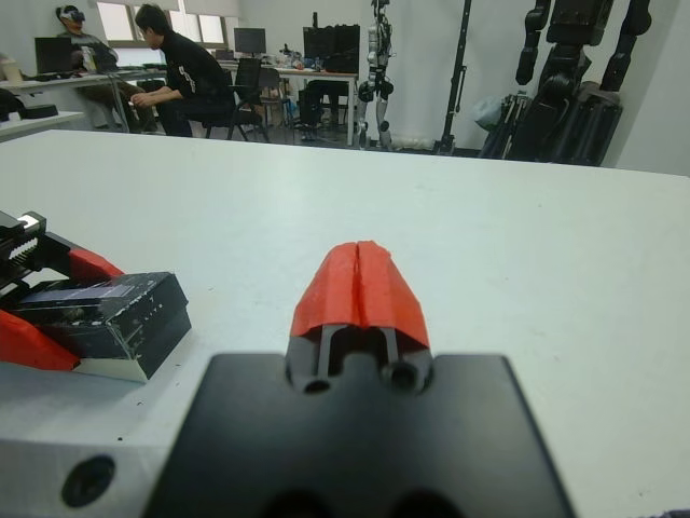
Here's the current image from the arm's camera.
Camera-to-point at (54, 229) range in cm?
31.2 cm.

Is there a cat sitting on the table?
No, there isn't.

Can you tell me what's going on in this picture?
A gripper with red-tipped fingers is held closed over a white table while another gripper at the left holds a dark box, with two people seated and robotic equipment in the room behind.

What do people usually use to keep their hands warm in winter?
Gloves or mittens

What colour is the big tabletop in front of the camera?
White

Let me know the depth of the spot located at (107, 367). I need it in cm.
17.1 cm.

